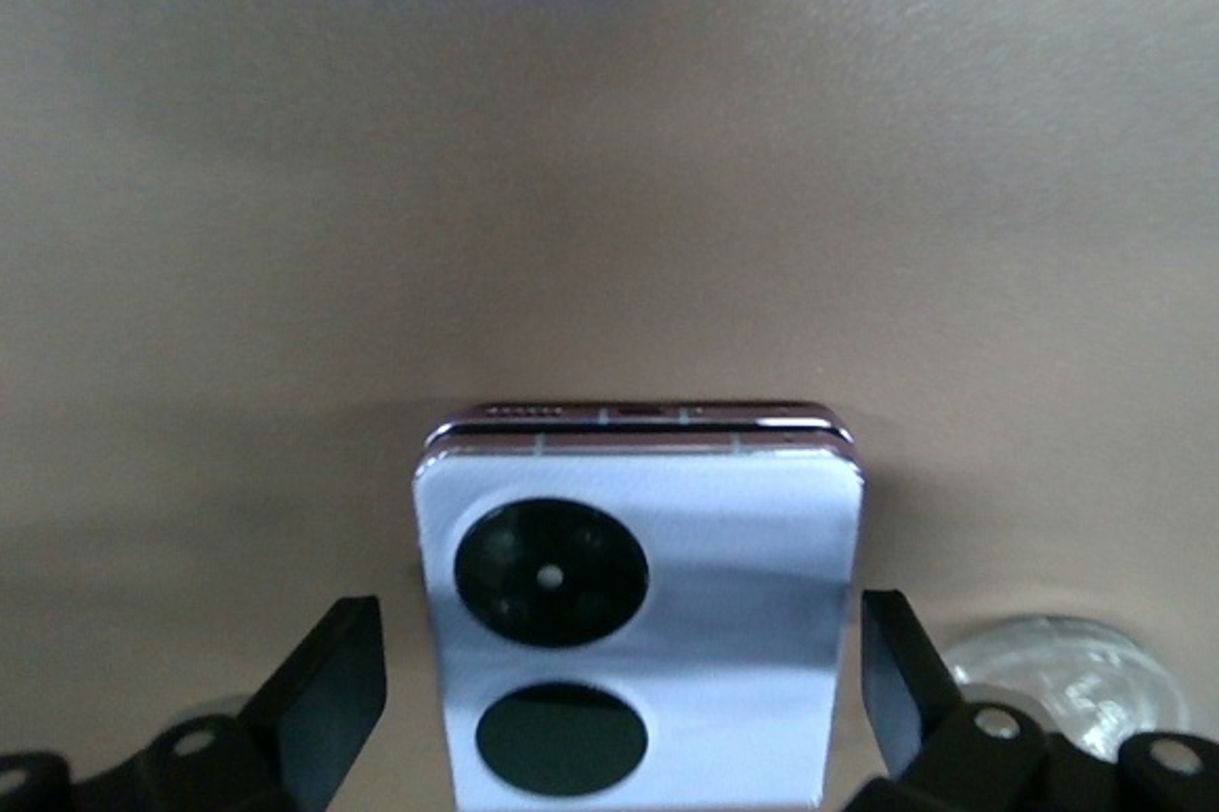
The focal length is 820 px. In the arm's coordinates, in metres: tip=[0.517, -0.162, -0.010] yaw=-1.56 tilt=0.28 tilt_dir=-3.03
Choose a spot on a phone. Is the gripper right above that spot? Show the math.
Phone: at (640, 561)
Where the gripper would land: (623, 607)
Offset right in the image ≈ 0.004 m
Offset up in the image ≈ 0.027 m
Image right, in the arm's axes = (cos(yaw), sin(yaw)) = (cos(-1.56), sin(-1.56)) = (0.011, -1.000)
Image up, in the arm's axes = (-sin(yaw), cos(yaw)) = (1.000, 0.011)
Move = offset right * image right + offset up * image up = 0.004 * (0.011, -1.000) + 0.027 * (1.000, 0.011) = (0.027, -0.004) m
Target = tip + move = (0.517, -0.162) + (0.027, -0.004) = (0.544, -0.166) m
Distance to move = sqrt(0.027^2 + (-0.004)^2) = 0.027 m
Lined up (within 0.02 m)? 0.027 >= 0.02, so no
